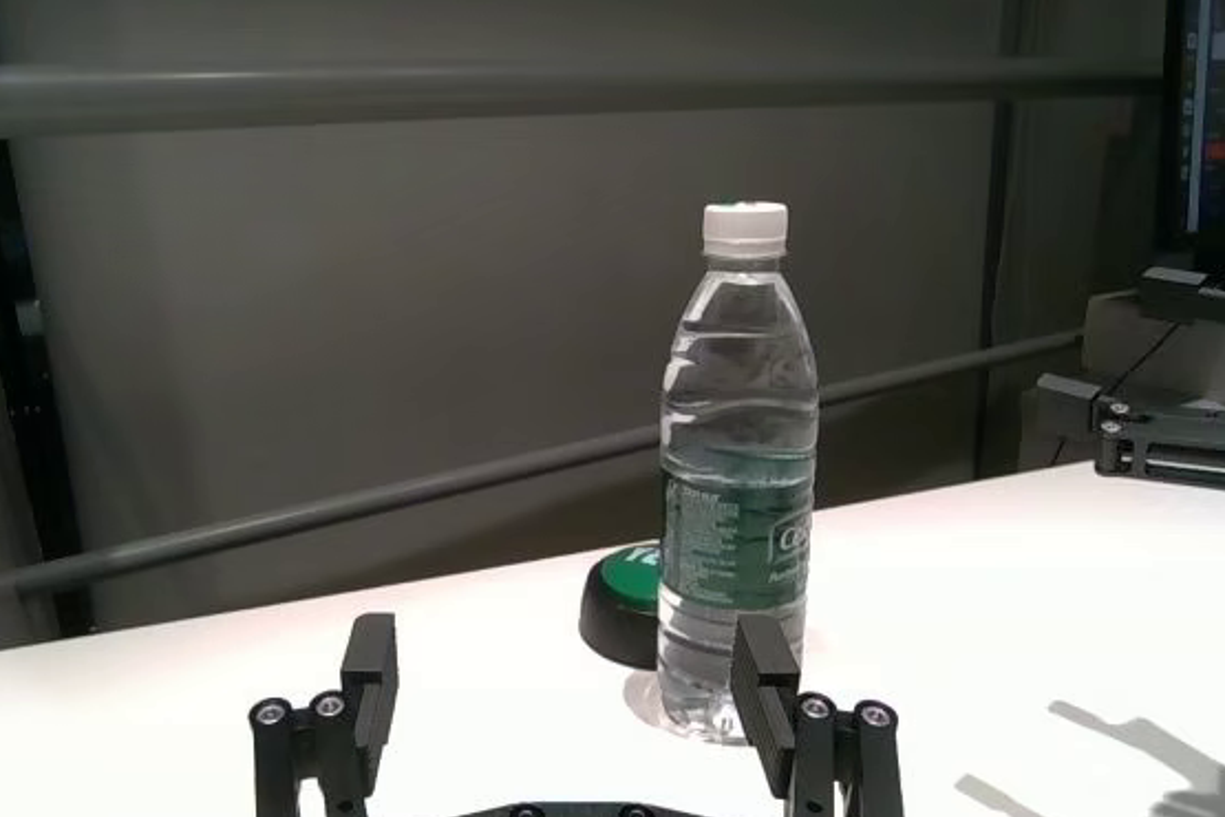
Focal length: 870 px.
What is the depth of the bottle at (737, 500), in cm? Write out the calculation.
True size ≈ 22.1 cm
Opposite edges: (733, 741), (744, 204)
Size in the image = sqrt((744 - 733)^2 + (741 - 204)^2) = 537 px
Distance from the camera = focal length * true size / size in the image = 870 * 22.1 / 537 = 35.8 cm
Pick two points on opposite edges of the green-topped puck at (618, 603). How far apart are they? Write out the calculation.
True size ≈ 6.0 cm
Opposite edges: (616, 660), (621, 550)
Size in the image = sqrt((621 - 616)^2 + (660 - 550)^2) = 110 px
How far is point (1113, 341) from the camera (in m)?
1.10
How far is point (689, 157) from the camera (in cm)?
103.3
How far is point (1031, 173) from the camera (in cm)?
131.1
